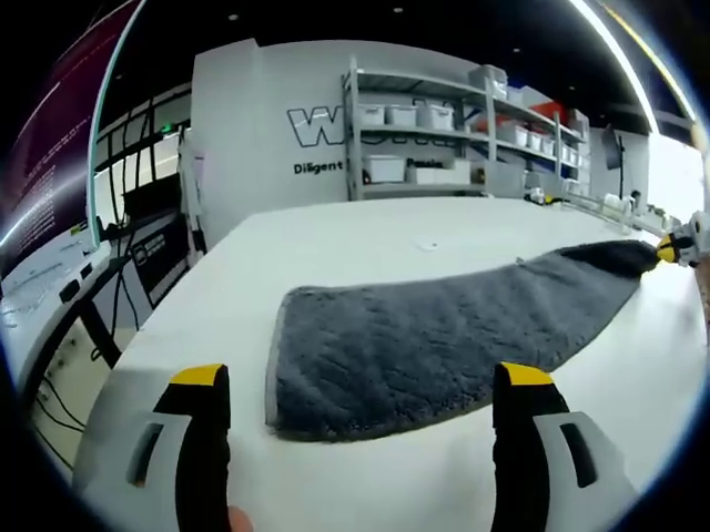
### distance camera the grey towel located at (433, 338)
(a) 1.2ft
(b) 0.6ft
b

### How much is the distance from the spot at (505, 182) to the white table located at (366, 227)?
(a) 2.3ft
(b) 4.0ft
(c) 7.1ft
c

### Calculate the distance from the grey towel located at (433, 338) to the spot at (327, 182).
(a) 5.1ft
(b) 8.2ft
b

### Report the depth value at the white table located at (366, 227).
(a) 1.0ft
(b) 3.4ft
(c) 1.8ft
(d) 0.5ft
c

### Kindly provide the distance between the spot at (341, 191) and the spot at (292, 215).
(a) 27.5ft
(b) 2.9ft
(c) 6.1ft
(d) 12.9ft
c

### What is the direct line distance between the spot at (417, 441) and the spot at (539, 184)?
(a) 17.3ft
(b) 11.0ft
b

### By how much does the camera's distance to the spot at (252, 170) exceed its distance to the spot at (417, 441)?
(a) 6.7ft
(b) 0.6ft
(c) 1.4ft
(d) 3.0ft
a

### At what distance from the camera does the spot at (539, 184) appear?
(a) 7.5ft
(b) 11.9ft
a

